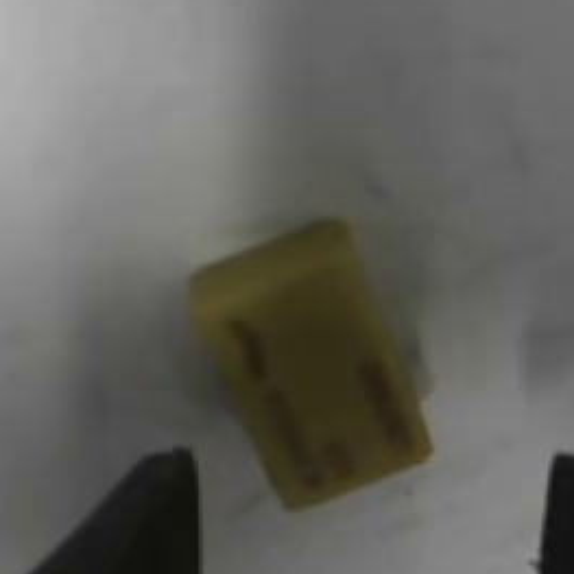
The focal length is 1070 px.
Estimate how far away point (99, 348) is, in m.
0.14
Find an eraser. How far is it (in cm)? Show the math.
Position in the image: (311, 361)
Endpoints: (258, 245), (362, 488)
Apparent size = sqrt((362 - 258)**2 + (488 - 245)**2) = 264 px
Real size ~ 3.6 cm
Distance = focal length * real size / apparent size = 1070 * 3.6 / 264 = 14.6 cm
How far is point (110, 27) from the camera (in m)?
0.13
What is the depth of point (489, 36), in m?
0.13
